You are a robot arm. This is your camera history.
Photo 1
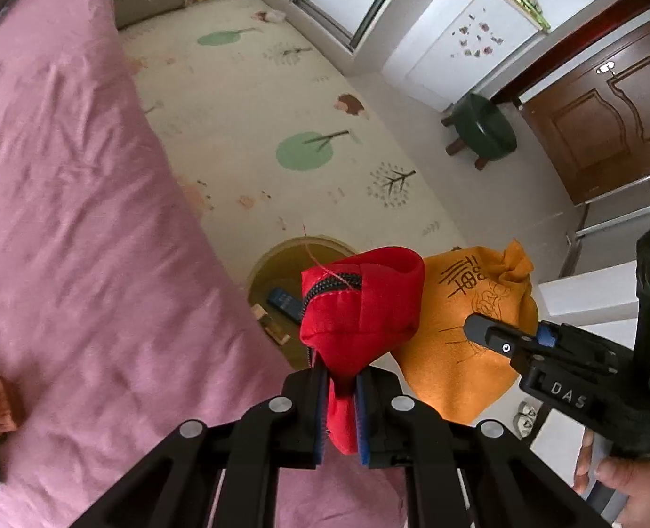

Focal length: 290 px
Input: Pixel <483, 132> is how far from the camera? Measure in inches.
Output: 39.1 in
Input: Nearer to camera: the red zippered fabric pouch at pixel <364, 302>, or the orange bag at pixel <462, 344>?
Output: the red zippered fabric pouch
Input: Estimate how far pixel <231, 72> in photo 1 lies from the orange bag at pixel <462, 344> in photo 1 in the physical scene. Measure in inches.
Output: 47.5 in
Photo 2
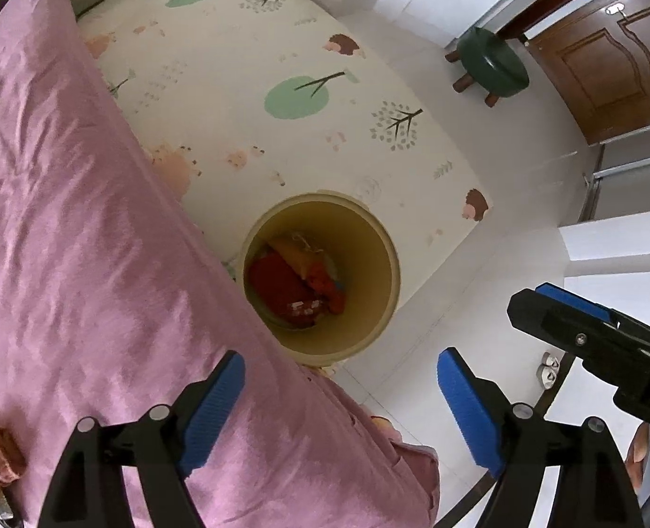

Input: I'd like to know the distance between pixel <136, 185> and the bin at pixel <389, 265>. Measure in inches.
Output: 16.6 in
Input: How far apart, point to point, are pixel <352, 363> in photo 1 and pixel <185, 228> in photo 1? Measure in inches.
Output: 9.8 in
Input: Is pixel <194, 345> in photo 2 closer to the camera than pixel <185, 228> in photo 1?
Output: yes
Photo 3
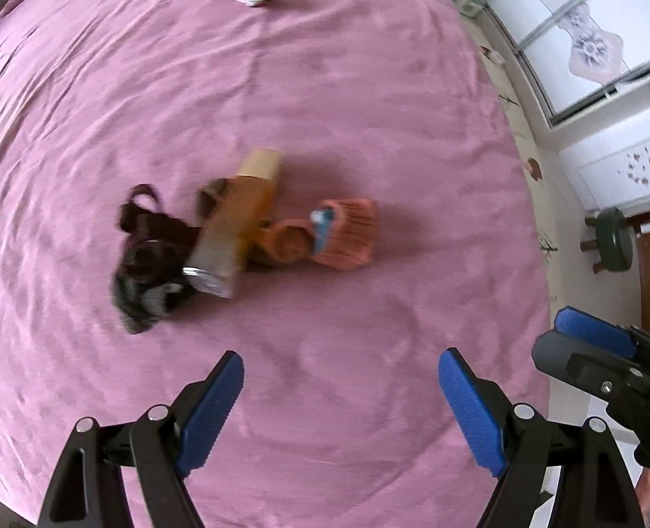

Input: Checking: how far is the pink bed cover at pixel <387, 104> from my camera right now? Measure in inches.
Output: 11.0 in
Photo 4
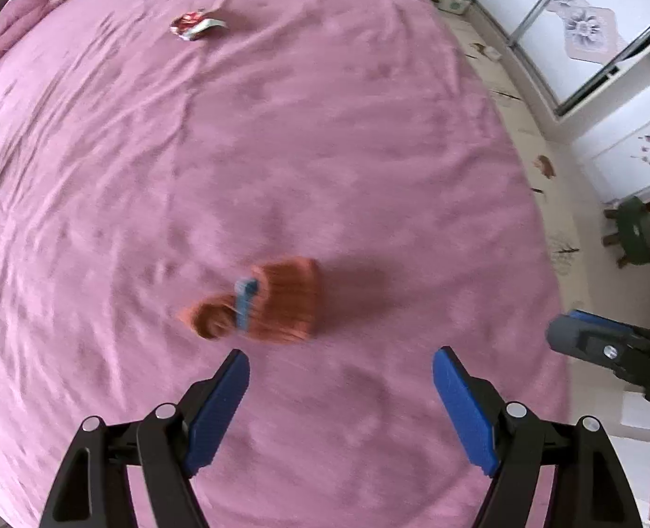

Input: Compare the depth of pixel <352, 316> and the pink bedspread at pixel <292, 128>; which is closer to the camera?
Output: pixel <352, 316>
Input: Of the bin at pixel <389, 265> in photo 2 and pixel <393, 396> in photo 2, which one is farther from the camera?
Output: pixel <393, 396> in photo 2
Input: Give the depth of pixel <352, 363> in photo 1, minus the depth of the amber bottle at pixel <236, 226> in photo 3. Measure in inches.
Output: -3.4 in
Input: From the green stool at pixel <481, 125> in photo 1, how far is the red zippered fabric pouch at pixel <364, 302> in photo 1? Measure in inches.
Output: 48.7 in
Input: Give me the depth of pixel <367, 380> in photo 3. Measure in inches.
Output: 9.1 in
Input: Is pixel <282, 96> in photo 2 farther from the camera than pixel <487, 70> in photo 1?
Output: no
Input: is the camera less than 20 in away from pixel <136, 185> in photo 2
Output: yes
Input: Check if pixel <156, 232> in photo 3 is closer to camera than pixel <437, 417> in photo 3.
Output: yes
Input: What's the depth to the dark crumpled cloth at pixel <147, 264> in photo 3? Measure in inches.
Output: 6.3 in
